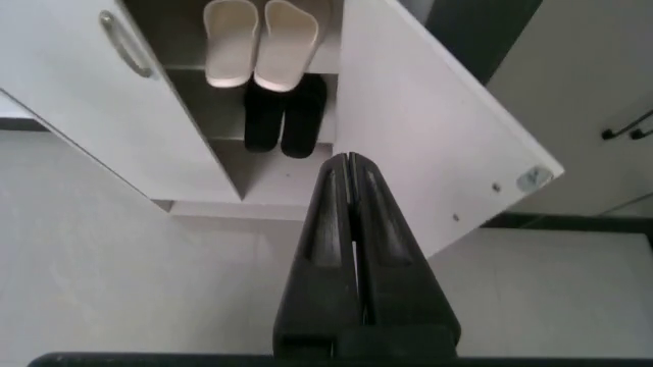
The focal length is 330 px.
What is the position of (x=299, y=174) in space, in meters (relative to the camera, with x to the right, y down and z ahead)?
(-0.075, -0.022, 1.014)

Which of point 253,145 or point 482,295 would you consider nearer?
point 253,145

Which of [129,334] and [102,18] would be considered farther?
[129,334]

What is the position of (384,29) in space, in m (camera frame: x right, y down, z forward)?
(0.062, -0.160, 0.348)

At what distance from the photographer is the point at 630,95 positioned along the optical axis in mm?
506

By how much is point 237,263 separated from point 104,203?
502 millimetres

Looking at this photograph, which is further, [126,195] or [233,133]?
[126,195]

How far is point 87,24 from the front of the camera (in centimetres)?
41.4

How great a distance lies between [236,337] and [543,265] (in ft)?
3.30

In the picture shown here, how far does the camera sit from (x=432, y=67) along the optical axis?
0.31 meters

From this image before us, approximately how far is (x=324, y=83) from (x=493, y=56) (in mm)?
456

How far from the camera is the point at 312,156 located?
1032 millimetres

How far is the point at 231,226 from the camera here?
3.660 ft

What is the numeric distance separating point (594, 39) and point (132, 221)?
1.24 meters

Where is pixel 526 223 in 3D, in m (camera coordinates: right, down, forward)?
(0.656, 0.135, 1.081)

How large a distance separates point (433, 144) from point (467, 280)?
2.796ft

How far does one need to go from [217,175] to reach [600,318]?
122.5 cm

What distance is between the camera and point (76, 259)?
106.8 centimetres

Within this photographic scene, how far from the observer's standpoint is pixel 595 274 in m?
1.09

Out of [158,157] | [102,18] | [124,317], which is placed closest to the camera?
[102,18]

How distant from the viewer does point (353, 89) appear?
490 millimetres

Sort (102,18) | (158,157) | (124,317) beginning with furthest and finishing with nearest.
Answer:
(124,317) > (158,157) > (102,18)

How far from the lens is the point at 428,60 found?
1.022 feet
